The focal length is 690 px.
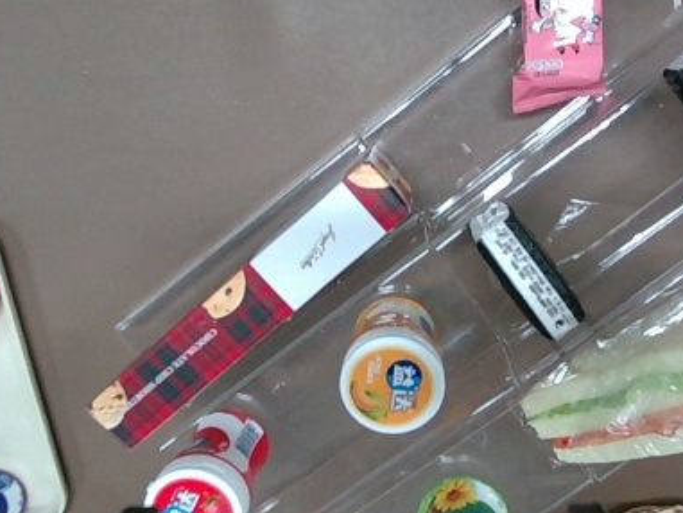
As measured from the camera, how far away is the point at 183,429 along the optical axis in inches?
21.94

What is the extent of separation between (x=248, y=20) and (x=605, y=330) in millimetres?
322

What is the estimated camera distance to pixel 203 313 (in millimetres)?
426

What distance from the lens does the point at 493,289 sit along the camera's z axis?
1.648ft

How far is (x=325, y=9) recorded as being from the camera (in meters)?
0.49

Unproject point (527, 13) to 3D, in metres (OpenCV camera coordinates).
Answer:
(0.112, -0.146, 0.409)

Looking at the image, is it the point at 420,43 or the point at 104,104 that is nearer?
the point at 420,43

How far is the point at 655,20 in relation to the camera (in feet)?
1.50

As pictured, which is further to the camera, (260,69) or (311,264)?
(260,69)

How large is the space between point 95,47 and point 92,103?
0.128 ft

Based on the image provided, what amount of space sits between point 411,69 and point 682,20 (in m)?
0.19

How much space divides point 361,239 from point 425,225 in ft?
0.37

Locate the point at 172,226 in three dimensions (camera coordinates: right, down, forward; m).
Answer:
(-0.124, -0.022, 0.532)

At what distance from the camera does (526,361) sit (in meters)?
0.49

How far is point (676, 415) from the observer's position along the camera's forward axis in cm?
28.5

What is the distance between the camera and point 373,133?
0.50 meters

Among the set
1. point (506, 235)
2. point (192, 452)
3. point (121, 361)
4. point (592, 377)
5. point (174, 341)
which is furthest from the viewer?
point (121, 361)

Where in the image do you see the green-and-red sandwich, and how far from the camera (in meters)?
[676, 379], 0.279 meters
